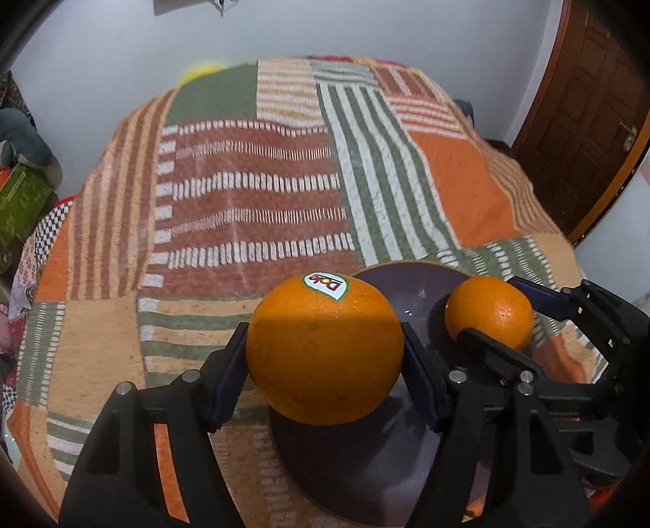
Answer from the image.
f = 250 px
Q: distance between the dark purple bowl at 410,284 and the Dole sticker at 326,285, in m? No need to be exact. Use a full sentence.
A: The distance of the dark purple bowl at 410,284 from the Dole sticker at 326,285 is about 0.10 m.
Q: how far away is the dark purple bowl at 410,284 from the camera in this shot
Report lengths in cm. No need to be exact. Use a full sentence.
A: The depth of the dark purple bowl at 410,284 is 17 cm.
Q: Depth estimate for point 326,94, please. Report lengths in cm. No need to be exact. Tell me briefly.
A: Point 326,94 appears at a camera distance of 29 cm.
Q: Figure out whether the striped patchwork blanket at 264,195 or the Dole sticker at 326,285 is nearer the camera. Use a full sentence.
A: Of the Dole sticker at 326,285 and the striped patchwork blanket at 264,195, the one in front from the camera's view is the Dole sticker.
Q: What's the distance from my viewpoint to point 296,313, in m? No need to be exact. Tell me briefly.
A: From the lens, point 296,313 is about 0.09 m away.
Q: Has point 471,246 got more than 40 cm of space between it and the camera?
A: No.
